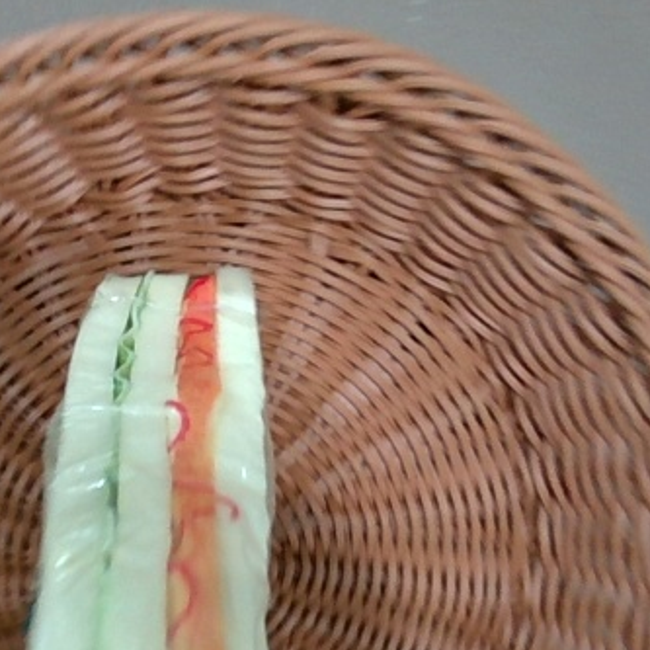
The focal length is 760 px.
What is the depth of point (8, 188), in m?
0.217
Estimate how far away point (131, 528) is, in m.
0.158
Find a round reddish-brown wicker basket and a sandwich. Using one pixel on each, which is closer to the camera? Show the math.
Round reddish-brown wicker basket: pixel (483, 399), depth ≈ 24.2 cm
Sandwich: pixel (161, 535), depth ≈ 15.8 cm
Compare the depths: 15.8 < 24.2
Closer to the camera: sandwich
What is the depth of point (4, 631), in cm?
25.5
